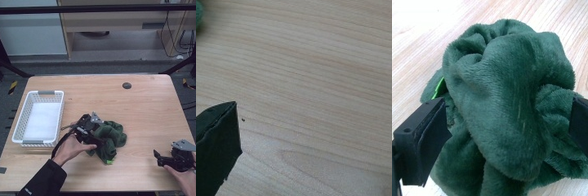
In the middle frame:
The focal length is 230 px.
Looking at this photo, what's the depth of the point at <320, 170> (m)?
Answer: 0.122 meters
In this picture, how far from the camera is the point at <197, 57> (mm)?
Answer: 182 millimeters
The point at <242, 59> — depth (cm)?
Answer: 17.6 centimeters
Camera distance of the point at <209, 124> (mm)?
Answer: 69 millimeters
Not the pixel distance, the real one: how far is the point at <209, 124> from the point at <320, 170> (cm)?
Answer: 7.3 centimeters
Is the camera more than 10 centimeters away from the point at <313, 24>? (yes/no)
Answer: yes
